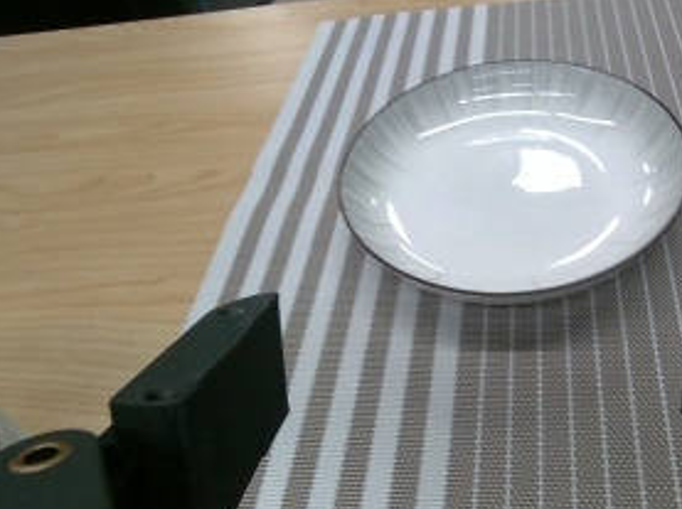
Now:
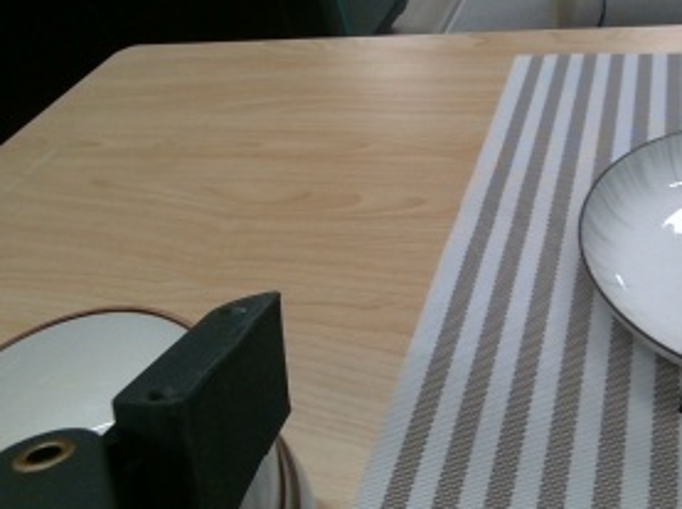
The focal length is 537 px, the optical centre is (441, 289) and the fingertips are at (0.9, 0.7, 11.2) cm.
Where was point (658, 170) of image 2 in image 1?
[429, 114]
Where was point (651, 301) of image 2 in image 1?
[417, 237]
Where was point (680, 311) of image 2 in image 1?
[451, 247]
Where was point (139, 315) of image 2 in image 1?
out of view
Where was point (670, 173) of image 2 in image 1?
[442, 115]
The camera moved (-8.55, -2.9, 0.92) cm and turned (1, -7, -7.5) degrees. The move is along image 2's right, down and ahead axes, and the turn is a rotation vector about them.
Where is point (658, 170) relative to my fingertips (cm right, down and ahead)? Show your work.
Same point in image 1: (429, 114)
Lens distortion: small
Without the rotation = (429, 114) rotated by (-1, 7, 7.5) degrees = (517, 127)
Parallax in x = 517 − 658 = -141 px
Pixels from centre = 517 − 441 = 76 px
Depth = (focal length × move right − pixels from centre × move ahead) ÷ parallax = (537 × (-8.55) − 76 × 0.92) ÷ (-141) = (-4591.35 − 69.92) ÷ (-141) = -4661.27 ÷ (-141) = 33.1 cm
Right of the camera = (x − centre x) × depth ÷ focal length = (658 − 441) × 33.1 ÷ 537 = 13.4 cm
Down from the camera = (y − centre y) × depth ÷ focal length = (170 − 289) × 33.1 ÷ 537 = -7.3 cm
Offset = (right, down, depth) − fingertips = (13.4, -7.3, 33.1) − (0.9, 0.7, 11.2) = (12.5, -8.0, 21.9) cm
Would closing now pinch that exact spot? no
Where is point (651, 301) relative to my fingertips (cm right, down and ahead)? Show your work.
Same point in image 1: (417, 237)
Lens distortion: small
Without the rotation = (417, 237) rotated by (-1, 7, 7.5) degrees = (489, 248)
Parallax in x = 489 − 651 = -162 px
Pixels from centre = 489 − 441 = 48 px
Depth = (focal length × move right − pixels from centre × move ahead) ÷ parallax = (537 × (-8.55) − 48 × 0.92) ÷ (-162) = (-4591.35 − 44.16) ÷ (-162) = -4635.51 ÷ (-162) = 28.6 cm
Right of the camera = (x − centre x) × depth ÷ focal length = (651 − 441) × 28.6 ÷ 537 = 11.2 cm
Down from the camera = (y − centre y) × depth ÷ focal length = (301 − 289) × 28.6 ÷ 537 = 0.6 cm
Offset = (right, down, depth) − fingertips = (11.2, 0.6, 28.6) − (0.9, 0.7, 11.2) = (10.3, -0.1, 17.4) cm
Would closing now pinch that exact spot? no
